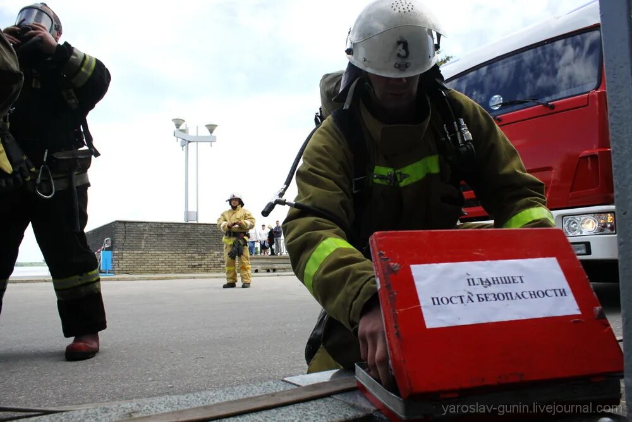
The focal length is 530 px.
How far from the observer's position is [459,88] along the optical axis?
526 cm

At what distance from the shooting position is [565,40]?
4.40 m

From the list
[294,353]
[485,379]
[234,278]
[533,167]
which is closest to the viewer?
[485,379]

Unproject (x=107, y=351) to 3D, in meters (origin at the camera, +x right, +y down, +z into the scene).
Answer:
(-1.23, 0.83, 3.15)

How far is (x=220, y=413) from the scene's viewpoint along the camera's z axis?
1.30m

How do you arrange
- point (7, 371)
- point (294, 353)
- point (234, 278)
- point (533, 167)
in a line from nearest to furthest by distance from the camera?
point (7, 371), point (294, 353), point (533, 167), point (234, 278)

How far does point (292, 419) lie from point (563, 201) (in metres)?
3.32

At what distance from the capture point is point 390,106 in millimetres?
1944

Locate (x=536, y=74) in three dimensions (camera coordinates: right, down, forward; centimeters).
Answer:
(185, -115, 450)

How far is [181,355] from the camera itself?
10.0ft

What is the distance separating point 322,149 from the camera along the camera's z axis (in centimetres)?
179

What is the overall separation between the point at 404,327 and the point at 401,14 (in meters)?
1.14

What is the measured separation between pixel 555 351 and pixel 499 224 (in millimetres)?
874

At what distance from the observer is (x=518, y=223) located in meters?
1.76

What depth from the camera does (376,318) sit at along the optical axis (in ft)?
4.01

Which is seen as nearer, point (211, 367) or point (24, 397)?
point (24, 397)

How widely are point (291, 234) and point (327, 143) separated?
368 millimetres

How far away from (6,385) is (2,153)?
1.02 metres

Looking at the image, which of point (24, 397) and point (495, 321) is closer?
point (495, 321)

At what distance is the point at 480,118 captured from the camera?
6.61ft

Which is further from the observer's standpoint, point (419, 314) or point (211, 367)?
point (211, 367)

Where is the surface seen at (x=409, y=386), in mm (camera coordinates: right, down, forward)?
(179, 335, 1024)

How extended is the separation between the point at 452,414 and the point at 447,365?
0.10 m
